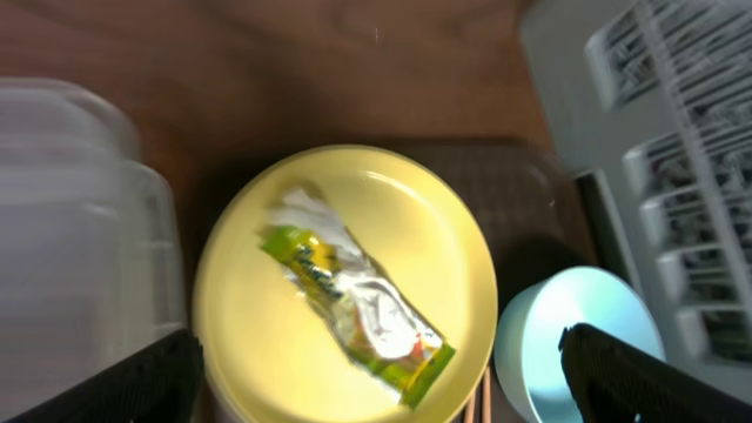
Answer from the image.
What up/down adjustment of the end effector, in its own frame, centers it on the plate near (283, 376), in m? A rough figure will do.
The vertical component of the plate near (283, 376)'s offset from the gripper axis, in the wrist image, is 0.11 m down.
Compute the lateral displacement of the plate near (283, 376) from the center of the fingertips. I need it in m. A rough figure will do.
The left-right offset of the plate near (283, 376) with respect to the end effector is 0.05 m left.
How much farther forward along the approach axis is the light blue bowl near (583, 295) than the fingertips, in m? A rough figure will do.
The remaining forward travel before the fingers are even with the light blue bowl near (583, 295) is 0.16 m.
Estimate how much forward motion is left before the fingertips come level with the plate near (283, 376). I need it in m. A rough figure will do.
In the pointing direction, the distance still to close between the jaws and the plate near (283, 376) is 0.08 m.
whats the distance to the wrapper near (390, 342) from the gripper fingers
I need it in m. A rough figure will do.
The Euclidean distance from the gripper fingertips to the wrapper near (390, 342) is 0.13 m.
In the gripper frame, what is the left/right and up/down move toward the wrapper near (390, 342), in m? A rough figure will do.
To line the gripper up with the wrapper near (390, 342) in its own frame, it should move 0.01 m right and 0.09 m down.
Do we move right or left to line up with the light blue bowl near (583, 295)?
With respect to the fingers, the light blue bowl near (583, 295) is located on the right.
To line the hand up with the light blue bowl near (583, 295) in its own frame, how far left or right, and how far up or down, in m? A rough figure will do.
The in-plane displacement from the gripper axis to the light blue bowl near (583, 295) amounts to 0.15 m right and 0.11 m down.
